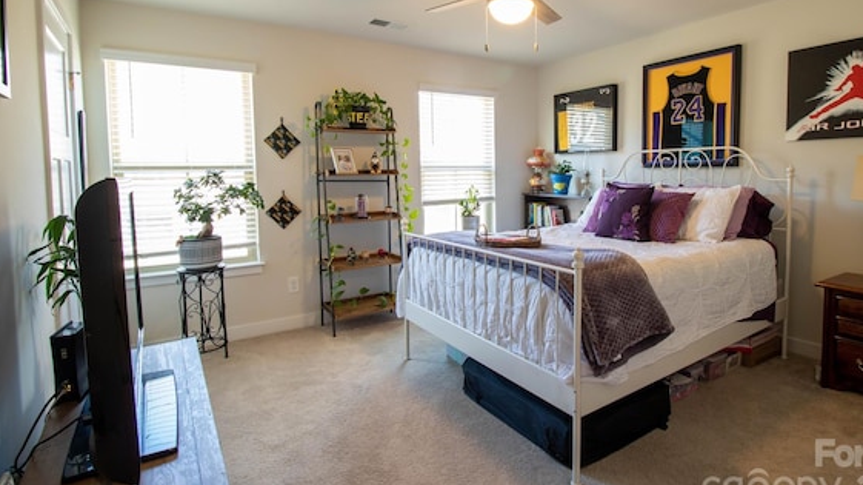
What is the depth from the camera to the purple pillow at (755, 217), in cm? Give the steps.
Edge pixels: (757, 191), (743, 238)
Real size parallel to the image plane ≈ 33.5 cm
Apparent size = √((757 − 743)² + (238 − 191)²) = 49 px
Focal length ≈ 460 px
Depth = focal length × real size ÷ apparent size = 460 × 33.5 ÷ 49 = 314.5 cm
